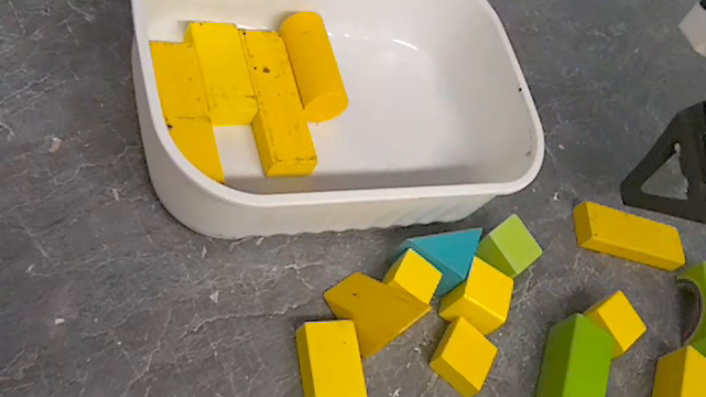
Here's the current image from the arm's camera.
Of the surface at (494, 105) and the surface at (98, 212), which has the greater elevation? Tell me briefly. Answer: It's the surface at (494, 105).
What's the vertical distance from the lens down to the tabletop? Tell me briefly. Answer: The camera is at 35.4 centimeters.
